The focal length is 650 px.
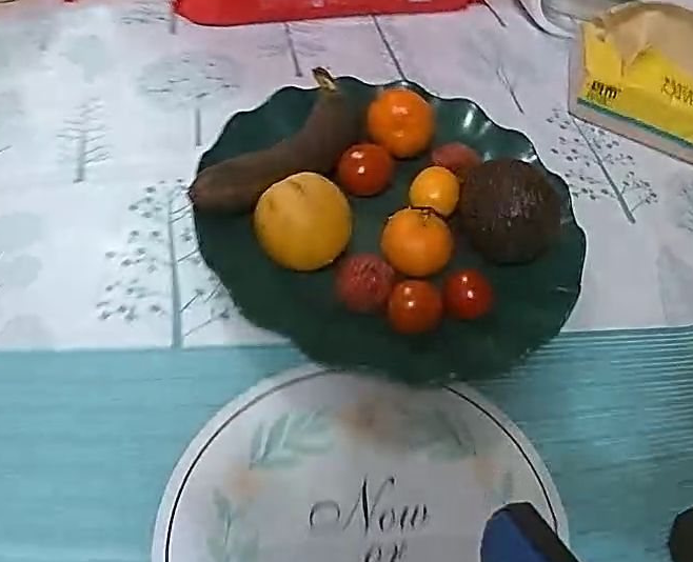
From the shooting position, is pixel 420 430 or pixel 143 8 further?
pixel 143 8

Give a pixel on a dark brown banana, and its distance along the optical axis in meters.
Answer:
(281, 155), 0.375 meters

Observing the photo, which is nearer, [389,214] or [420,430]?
[420,430]

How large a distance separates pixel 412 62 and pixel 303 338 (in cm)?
30.1

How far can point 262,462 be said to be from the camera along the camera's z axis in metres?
0.300

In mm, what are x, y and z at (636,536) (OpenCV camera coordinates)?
(160, 128, 300)

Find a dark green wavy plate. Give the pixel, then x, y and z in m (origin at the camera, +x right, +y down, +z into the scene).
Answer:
[534,307], at (0.109, 0.014, 0.362)

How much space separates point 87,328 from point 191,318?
5.7 cm

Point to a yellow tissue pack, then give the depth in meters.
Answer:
[650, 86], 0.464 meters

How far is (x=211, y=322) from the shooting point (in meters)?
0.343

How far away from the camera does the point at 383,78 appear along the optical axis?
19.66 inches

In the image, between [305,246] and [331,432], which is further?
[305,246]

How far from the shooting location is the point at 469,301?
0.346m

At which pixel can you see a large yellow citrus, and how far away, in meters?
(302, 220), 0.333 meters

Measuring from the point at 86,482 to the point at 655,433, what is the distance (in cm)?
31.0

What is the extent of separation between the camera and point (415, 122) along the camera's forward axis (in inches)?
16.10

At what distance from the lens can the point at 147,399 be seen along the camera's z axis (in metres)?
0.310

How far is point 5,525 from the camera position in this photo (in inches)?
10.18

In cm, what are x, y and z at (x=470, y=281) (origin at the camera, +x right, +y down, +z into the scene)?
(6.8, 0.0, 34.9)

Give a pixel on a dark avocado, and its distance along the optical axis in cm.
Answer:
(510, 209), 35.2 cm

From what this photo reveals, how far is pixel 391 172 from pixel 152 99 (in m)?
0.191

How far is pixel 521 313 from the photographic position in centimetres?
36.1
